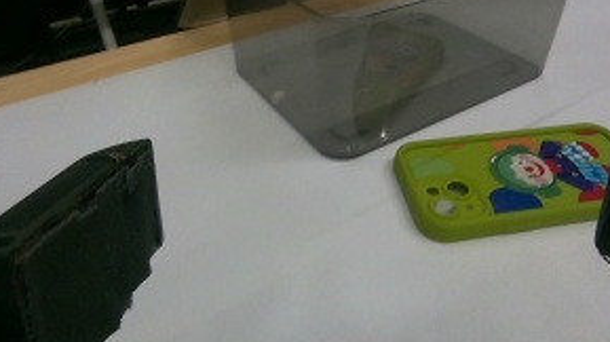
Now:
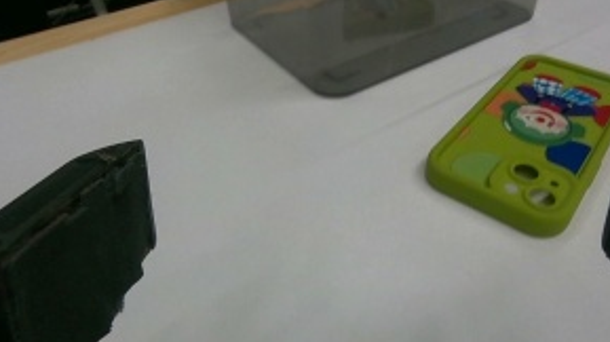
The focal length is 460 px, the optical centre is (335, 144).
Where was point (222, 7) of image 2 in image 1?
[228, 50]
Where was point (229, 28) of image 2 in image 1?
[234, 75]
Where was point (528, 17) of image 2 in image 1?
[538, 74]
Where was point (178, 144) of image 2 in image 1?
[178, 208]
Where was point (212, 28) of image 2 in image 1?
[217, 74]
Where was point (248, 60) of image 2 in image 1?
[252, 111]
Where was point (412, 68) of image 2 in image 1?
[421, 127]
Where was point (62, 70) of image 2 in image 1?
[61, 116]
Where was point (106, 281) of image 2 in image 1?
on the gripper
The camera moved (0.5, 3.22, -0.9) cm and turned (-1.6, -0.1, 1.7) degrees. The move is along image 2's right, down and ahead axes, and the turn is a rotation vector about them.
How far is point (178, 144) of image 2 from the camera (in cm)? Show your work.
Same point in image 1: (178, 208)
Lens distortion: small
Without the rotation = (178, 208) rotated by (1.6, 0.1, -1.7) degrees = (181, 200)
Shift in y = 200 - 144 = 56 px
Pixels from centre = 200 - 144 = 56 px
Depth = (focal length * move down - pixels from centre * move ahead) / shift = (460 * 3.22 - 56 * (-0.9)) / 56 = (1481.2 - (-50.4)) / 56 = 1531.6 / 56 = 27.3 cm
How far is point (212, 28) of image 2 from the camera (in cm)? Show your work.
Same point in image 1: (217, 74)
Lens distortion: small
Without the rotation = (217, 74) rotated by (1.6, 0.1, -1.7) degrees = (215, 64)
Shift in y = 64 - 28 = 36 px
Pixels from centre = 64 - 144 = -80 px
Depth = (focal length * move down - pixels from centre * move ahead) / shift = (460 * 3.22 - (-80) * (-0.9)) / 36 = (1481.2 - 72) / 36 = 1409.2 / 36 = 39.1 cm
